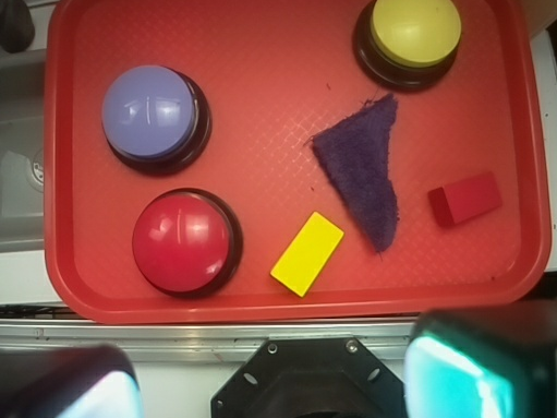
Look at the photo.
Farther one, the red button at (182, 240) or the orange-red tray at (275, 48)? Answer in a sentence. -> Depth comparison of the red button at (182, 240) and the orange-red tray at (275, 48): the farther is the orange-red tray.
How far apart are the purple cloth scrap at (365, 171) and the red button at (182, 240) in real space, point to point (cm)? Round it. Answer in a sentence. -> The straight-line distance between the purple cloth scrap at (365, 171) and the red button at (182, 240) is 15 centimeters.
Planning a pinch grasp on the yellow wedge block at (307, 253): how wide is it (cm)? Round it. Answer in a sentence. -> The yellow wedge block at (307, 253) has a width of 3 centimeters.
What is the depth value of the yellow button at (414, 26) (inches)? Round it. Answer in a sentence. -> Looking through the camera, the yellow button at (414, 26) is about 11 inches away.
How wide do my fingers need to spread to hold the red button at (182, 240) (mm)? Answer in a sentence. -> To grasp the red button at (182, 240), the gripper must open about 73 millimeters.
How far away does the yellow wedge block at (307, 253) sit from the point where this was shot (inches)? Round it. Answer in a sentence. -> The camera is separated from the yellow wedge block at (307, 253) by 11 inches.
